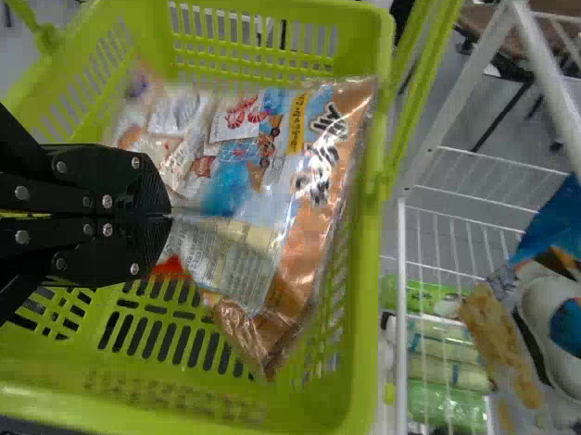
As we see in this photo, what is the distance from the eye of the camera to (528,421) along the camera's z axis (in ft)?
1.122

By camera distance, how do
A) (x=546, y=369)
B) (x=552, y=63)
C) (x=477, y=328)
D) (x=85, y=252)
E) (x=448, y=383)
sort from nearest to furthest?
1. (x=85, y=252)
2. (x=552, y=63)
3. (x=546, y=369)
4. (x=477, y=328)
5. (x=448, y=383)

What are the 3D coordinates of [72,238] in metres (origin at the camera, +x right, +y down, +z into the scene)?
(-0.068, 0.006, 0.114)

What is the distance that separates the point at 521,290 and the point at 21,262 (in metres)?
0.405

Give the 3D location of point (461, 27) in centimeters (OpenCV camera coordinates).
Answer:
(71.8, -80.1, 150.2)

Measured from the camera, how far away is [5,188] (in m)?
0.091

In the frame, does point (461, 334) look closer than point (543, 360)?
No

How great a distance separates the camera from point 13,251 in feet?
0.306

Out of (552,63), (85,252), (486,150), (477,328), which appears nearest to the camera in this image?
(85,252)

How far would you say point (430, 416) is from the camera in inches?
23.15

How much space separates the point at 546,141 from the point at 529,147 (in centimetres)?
12.2

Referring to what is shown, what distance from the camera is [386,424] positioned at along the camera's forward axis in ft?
2.076

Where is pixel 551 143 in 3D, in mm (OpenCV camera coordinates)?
(1302, -369, 1789)

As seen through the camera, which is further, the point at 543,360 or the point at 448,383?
the point at 448,383

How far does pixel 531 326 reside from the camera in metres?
0.343

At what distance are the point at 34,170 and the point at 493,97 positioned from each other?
2257 mm

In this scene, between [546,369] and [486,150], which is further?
[486,150]

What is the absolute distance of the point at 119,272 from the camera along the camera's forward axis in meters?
0.140

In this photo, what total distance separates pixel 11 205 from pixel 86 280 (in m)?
0.037

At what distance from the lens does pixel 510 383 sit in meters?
0.361

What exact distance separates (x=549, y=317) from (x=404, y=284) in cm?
15.3

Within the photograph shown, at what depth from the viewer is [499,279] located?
0.392 m
